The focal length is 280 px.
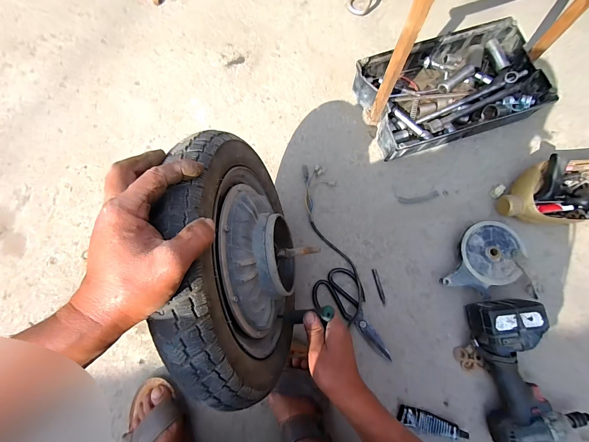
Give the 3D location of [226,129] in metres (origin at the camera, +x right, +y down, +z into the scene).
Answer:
(-0.155, -0.209, 0.641)

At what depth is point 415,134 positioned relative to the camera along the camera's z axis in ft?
1.97

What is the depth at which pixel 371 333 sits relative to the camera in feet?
1.78

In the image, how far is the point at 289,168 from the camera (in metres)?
0.62

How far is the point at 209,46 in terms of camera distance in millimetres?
683

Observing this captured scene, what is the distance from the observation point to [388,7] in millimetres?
685

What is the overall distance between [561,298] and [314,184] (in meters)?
0.52

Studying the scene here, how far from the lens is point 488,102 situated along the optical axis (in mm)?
583

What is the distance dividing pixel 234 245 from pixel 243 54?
0.56 metres

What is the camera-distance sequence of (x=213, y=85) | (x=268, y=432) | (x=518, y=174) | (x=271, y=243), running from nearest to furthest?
1. (x=271, y=243)
2. (x=268, y=432)
3. (x=518, y=174)
4. (x=213, y=85)

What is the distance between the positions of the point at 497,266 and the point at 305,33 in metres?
0.67

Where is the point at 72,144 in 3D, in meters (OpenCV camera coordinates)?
(-0.504, -0.174, 0.636)

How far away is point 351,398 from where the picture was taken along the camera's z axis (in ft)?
1.15

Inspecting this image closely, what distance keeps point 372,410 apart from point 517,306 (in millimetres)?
324

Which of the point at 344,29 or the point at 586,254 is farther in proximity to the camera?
the point at 344,29

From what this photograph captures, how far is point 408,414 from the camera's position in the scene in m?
0.52

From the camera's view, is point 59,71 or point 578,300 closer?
point 578,300

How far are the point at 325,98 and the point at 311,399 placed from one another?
62.1cm

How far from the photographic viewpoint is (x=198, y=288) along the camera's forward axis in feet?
0.80

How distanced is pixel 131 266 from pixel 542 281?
70.7 centimetres

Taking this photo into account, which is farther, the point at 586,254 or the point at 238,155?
the point at 586,254

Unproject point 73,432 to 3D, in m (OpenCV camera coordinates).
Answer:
(-0.389, 0.372, 0.493)

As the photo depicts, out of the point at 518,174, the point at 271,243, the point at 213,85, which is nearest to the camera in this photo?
the point at 271,243
